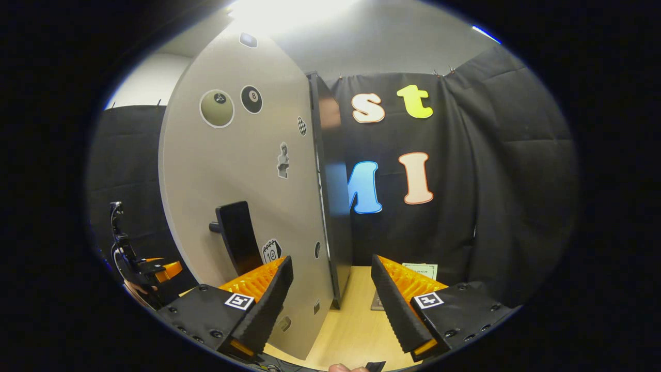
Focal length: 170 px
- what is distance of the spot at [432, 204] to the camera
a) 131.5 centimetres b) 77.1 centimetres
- b
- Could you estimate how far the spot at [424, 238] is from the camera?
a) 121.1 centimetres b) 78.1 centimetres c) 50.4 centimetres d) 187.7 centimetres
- b
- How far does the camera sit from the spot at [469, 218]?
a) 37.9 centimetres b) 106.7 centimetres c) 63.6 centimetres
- c
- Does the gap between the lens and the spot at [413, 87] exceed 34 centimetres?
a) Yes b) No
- a
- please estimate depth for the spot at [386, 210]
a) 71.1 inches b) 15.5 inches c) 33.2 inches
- c
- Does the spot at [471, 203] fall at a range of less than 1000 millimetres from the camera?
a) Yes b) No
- a
